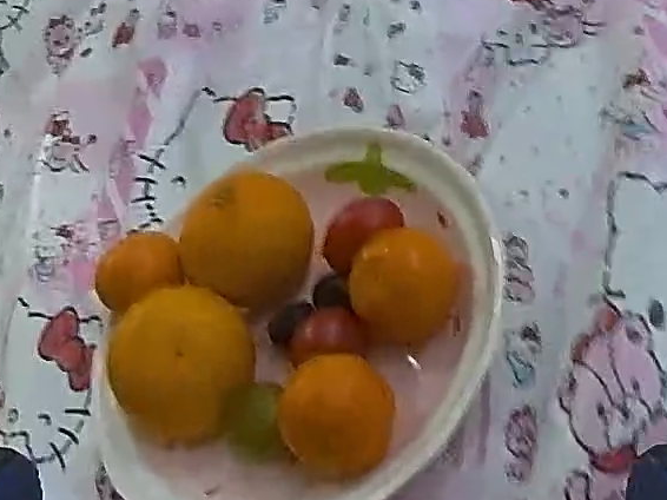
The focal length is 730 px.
Please determine how far apart the orange @ <338, 408> and the red tomato @ <364, 216> are.
Answer:
The direct distance between the orange @ <338, 408> and the red tomato @ <364, 216> works out to 90 millimeters.
Say the depth of the orange @ <338, 408>.
Answer:
The distance from the camera to the orange @ <338, 408> comes out to 252 millimeters.
How wide does the hand have to open to take the orange @ <338, 408>?
Answer:
A grasp on the orange @ <338, 408> requires a jaw opening of about 42 millimeters.
